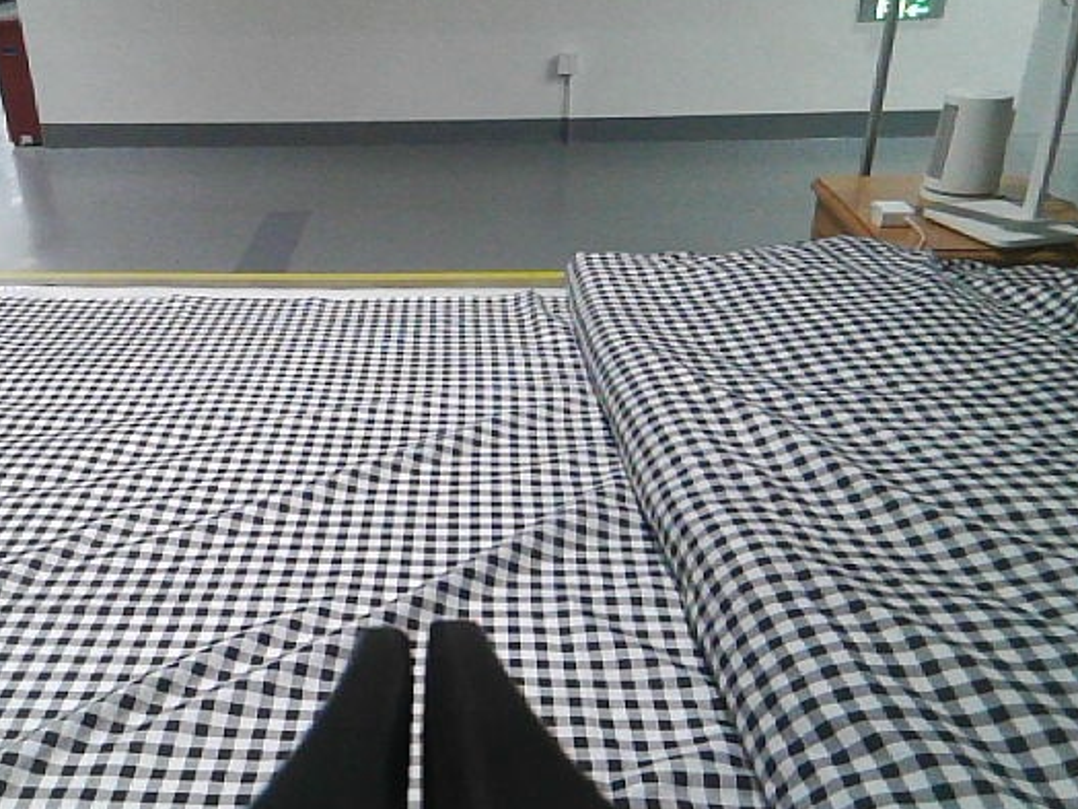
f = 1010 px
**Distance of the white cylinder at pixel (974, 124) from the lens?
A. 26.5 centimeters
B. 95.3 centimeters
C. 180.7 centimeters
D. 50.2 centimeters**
C. 180.7 centimeters

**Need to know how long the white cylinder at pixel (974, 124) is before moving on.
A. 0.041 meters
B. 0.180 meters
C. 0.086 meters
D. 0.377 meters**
B. 0.180 meters

